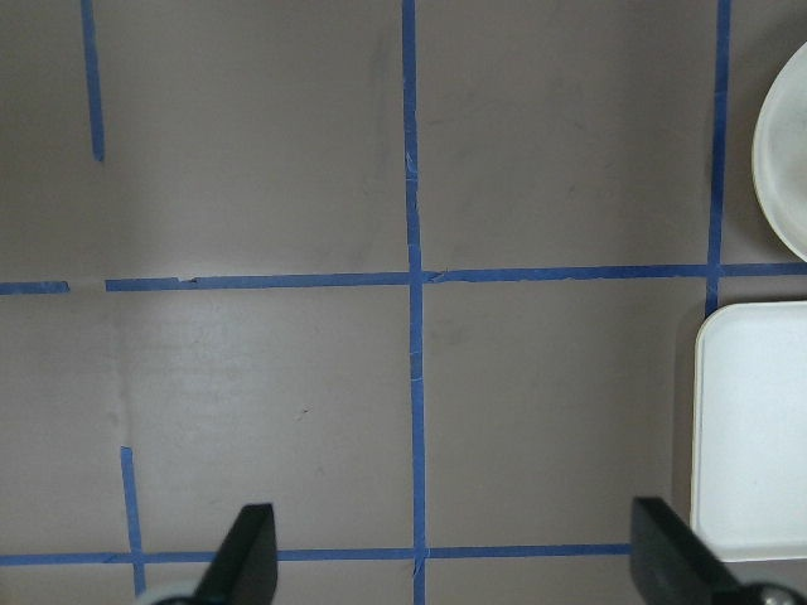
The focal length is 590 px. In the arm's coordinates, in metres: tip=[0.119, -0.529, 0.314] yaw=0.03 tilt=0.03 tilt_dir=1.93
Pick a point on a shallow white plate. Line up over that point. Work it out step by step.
Shallow white plate: at (749, 440)
Going straight down, the gripper lands at: (425, 339)
Offset right in the picture ≈ 0.267 m
Offset up in the picture ≈ -0.092 m
Picture right, in the arm's axes = (cos(yaw), sin(yaw)) = (cos(0.03), sin(0.03)) = (1.000, 0.030)
Picture up, in the arm's axes = (-sin(yaw), cos(yaw)) = (-0.030, 1.000)
Move = offset right · picture right + offset up · picture up = 0.267 · (1.000, 0.030) + (-0.092) · (-0.030, 1.000) = (0.270, -0.084) m
Goal = tip + move = (0.119, -0.529) + (0.270, -0.084) = (0.389, -0.613) m
Length of the move = √(0.270² + (-0.084)²) = 0.283 m
Already lined up (within 0.02 m)? 0.283 ≥ 0.02, so no
